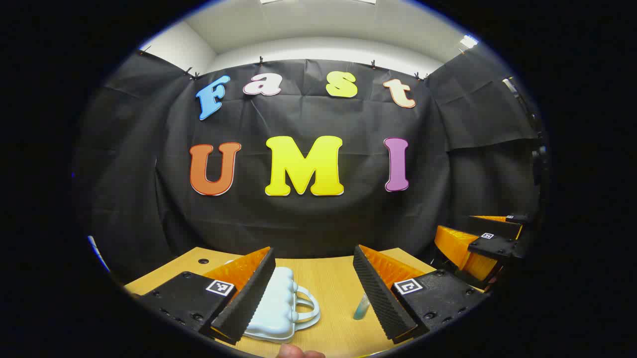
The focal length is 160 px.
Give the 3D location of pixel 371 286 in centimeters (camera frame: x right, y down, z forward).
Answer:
(3.6, 7.9, 7.9)

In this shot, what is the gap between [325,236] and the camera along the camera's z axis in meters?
0.675

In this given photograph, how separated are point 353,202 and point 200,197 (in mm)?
741

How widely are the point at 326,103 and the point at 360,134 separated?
0.249 meters

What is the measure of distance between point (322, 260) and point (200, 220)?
0.637m

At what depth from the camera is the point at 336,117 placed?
704mm

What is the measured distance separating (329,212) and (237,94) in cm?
86.1

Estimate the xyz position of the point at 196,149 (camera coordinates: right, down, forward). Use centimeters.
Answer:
(-63.3, -19.4, 64.6)

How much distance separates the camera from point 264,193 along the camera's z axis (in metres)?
0.661

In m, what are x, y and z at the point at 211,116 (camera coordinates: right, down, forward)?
(-0.577, -0.406, 0.662)

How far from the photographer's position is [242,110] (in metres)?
0.674

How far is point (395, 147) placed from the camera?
2.342ft

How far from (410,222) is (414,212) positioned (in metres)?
0.063

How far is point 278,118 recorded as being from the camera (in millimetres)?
685

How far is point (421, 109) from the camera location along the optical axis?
71.6 cm

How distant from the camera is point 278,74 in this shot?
0.700 metres

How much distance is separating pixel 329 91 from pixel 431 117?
0.639 metres

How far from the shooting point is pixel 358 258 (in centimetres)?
12.3
